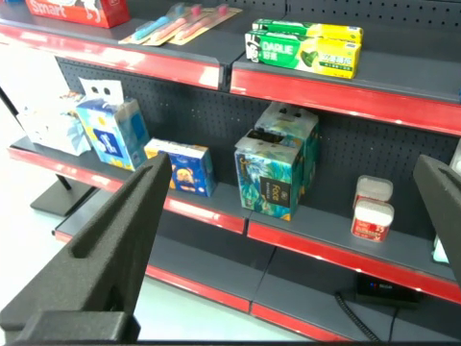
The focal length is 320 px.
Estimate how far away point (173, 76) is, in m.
0.541
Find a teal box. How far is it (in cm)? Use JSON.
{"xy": [112, 121], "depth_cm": 76.4}
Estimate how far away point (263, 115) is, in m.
0.757
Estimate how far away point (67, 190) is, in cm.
136.5
